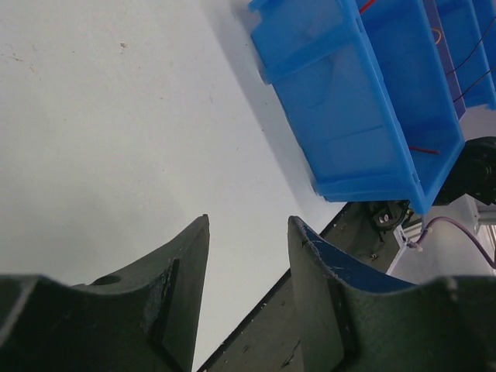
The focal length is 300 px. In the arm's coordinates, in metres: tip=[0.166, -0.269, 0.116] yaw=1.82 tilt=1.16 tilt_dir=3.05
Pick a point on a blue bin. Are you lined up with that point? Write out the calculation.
Blue bin: pixel (312, 43)
Going straight down, the gripper lands at: (162, 229)
Error right in the image ≈ 0.098 m
Error up in the image ≈ 0.160 m
Image right, in the arm's axes = (cos(yaw), sin(yaw)) = (cos(1.82), sin(1.82)) = (-0.247, 0.969)
Image up, in the arm's axes = (-sin(yaw), cos(yaw)) = (-0.969, -0.247)
Move = error right * image right + error up * image up = 0.098 * (-0.247, 0.969) + 0.160 * (-0.969, -0.247) = (-0.179, 0.055) m
New position = tip + move = (0.166, -0.269) + (-0.179, 0.055) = (-0.013, -0.214) m
Length of the move = sqrt((-0.179)^2 + 0.055^2) = 0.187 m
Lined up (within 0.02 m)? 0.187 >= 0.02, so no
